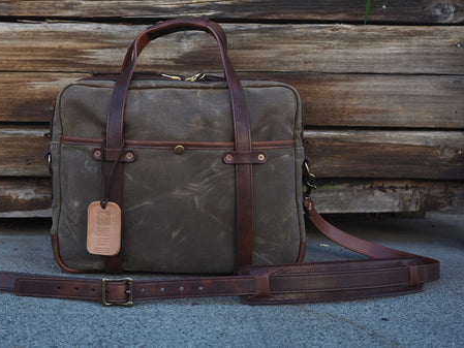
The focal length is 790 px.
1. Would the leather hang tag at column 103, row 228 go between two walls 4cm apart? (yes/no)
no
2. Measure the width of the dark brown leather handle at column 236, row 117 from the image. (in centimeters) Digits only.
23.9
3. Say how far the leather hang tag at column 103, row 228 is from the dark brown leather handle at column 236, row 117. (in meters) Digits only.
0.269
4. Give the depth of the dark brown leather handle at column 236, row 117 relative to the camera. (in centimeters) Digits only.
124.0
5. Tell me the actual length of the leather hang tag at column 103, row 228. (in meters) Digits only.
0.083
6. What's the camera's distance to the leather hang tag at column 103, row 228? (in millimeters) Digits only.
1219
